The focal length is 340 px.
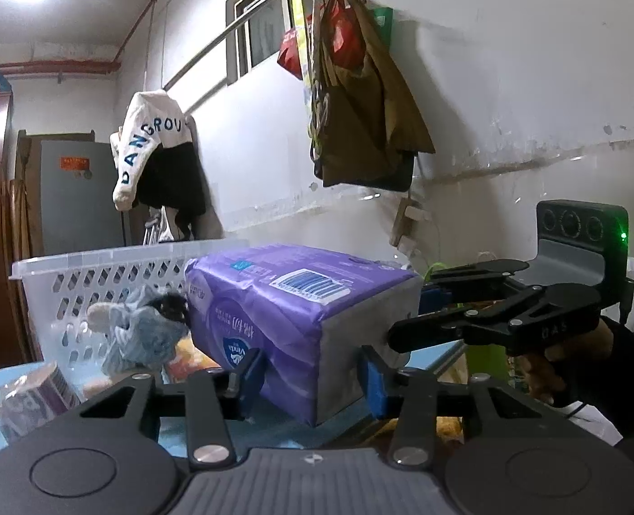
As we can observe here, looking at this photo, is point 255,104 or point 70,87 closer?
point 255,104

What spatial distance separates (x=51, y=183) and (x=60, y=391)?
2.861 m

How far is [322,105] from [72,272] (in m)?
0.635

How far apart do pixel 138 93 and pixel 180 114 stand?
0.986 feet

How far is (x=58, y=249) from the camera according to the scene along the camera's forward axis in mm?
2124

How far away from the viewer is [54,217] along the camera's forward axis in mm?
2097

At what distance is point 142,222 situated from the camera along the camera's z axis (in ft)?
8.136

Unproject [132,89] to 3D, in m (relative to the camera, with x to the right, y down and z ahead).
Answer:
(-1.554, -1.465, 2.317)

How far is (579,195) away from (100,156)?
3.191m

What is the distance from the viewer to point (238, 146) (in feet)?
4.571

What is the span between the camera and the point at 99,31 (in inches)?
84.62

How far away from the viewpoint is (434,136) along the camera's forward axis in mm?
844

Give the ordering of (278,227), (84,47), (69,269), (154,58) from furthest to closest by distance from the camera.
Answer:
(84,47) > (154,58) > (278,227) > (69,269)

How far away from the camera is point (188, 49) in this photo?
1.674 m

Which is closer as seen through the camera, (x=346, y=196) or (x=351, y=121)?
(x=351, y=121)

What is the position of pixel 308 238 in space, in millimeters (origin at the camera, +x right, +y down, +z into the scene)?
(-28, -66, 1174)

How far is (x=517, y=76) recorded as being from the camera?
2.176 feet
